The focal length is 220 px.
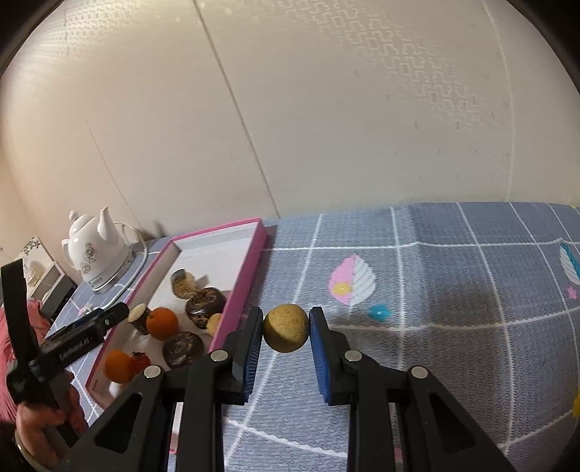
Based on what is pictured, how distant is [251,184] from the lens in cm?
34.3

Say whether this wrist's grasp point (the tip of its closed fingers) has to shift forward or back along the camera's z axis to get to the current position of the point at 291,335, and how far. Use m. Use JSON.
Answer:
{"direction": "back", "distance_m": 0.020}

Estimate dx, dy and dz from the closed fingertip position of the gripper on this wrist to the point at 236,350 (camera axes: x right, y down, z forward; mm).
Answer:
(-21, 3, -45)

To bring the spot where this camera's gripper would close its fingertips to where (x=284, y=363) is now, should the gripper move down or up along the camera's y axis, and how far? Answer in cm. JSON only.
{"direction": "down", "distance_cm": 5.6}

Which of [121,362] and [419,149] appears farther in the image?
[419,149]

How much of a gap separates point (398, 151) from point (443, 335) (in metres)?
0.225

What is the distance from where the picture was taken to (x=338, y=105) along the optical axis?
0.228 m

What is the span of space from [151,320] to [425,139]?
395 millimetres

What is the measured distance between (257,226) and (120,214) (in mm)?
475

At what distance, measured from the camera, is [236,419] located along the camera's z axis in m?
0.140

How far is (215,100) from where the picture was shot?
25.8 cm

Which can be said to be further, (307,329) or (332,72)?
(332,72)

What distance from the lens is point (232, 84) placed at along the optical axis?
0.237 meters

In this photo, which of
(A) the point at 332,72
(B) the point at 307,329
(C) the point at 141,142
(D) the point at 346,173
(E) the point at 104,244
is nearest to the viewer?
(B) the point at 307,329

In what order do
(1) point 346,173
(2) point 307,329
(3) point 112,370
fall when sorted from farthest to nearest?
(1) point 346,173 > (3) point 112,370 > (2) point 307,329

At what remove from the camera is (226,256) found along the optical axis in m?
0.320

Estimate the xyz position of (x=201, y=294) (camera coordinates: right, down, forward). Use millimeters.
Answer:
(-91, 45, 229)

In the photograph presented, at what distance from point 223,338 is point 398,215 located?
25.8cm

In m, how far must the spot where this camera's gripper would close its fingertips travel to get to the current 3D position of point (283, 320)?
0.017

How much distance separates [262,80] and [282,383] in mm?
338

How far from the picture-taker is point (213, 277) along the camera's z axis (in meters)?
0.292

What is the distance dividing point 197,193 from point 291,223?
192 millimetres

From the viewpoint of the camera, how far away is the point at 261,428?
5.14 inches

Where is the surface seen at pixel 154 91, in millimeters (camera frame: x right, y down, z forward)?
(-220, -273, 254)

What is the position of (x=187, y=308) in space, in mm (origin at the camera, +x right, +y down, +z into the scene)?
(-107, 60, 222)

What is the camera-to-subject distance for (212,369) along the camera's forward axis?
0.233 feet

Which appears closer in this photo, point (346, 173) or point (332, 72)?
point (332, 72)
